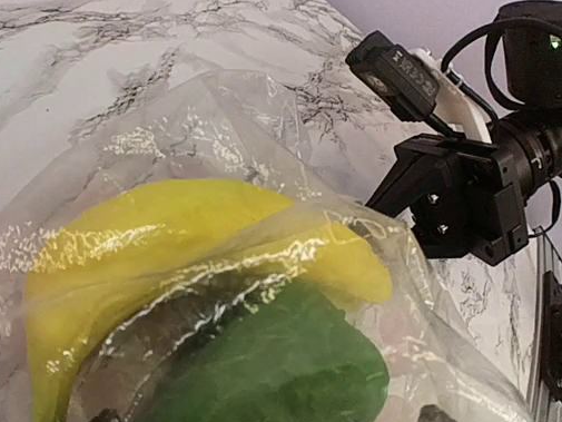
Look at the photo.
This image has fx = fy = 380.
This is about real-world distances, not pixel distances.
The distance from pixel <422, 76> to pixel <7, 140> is 8.8in.
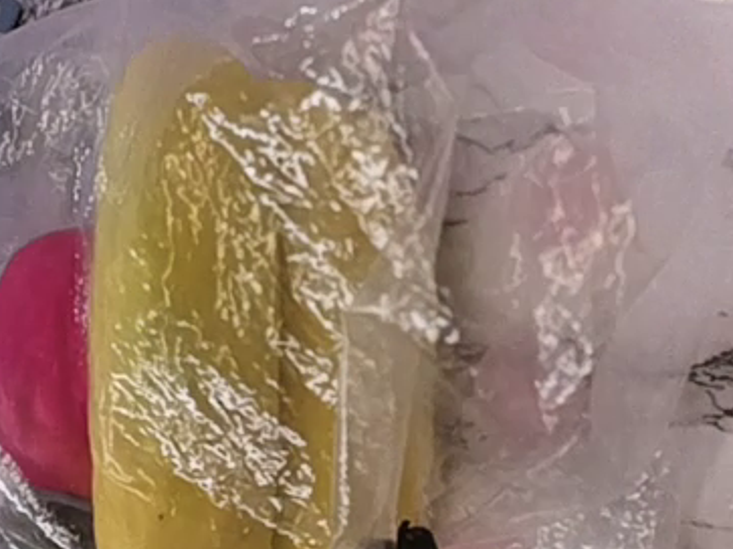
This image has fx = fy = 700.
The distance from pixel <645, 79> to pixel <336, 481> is 3.8in.
